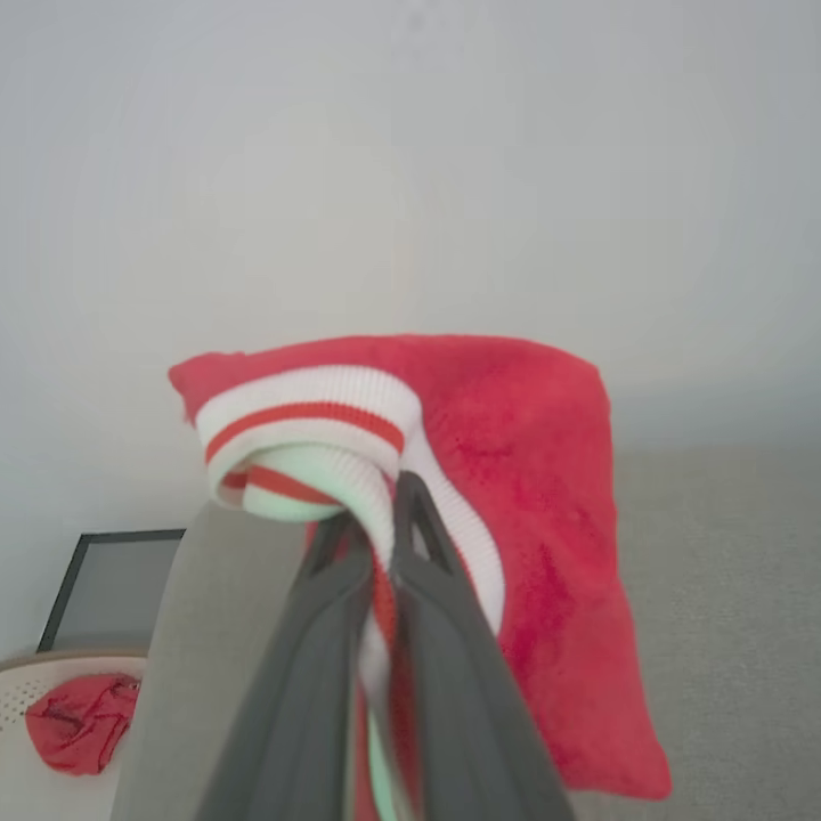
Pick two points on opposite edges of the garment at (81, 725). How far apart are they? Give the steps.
True size ≈ 10.7 cm
Endpoints: (81, 677), (81, 774)
Size in pixels = 774 − 677 = 97 px
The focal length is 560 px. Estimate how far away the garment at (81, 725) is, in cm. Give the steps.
Depth = focal length × true size / size in pixels = 560 × 10.7 / 97 = 61.8 cm
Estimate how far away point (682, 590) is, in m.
0.44
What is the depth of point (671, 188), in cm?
48.0
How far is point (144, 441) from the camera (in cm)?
71.8
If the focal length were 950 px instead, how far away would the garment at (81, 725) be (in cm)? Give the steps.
Depth = focal length × true size / size in pixels = 950 × 10.7 / 97 = 104.8 cm
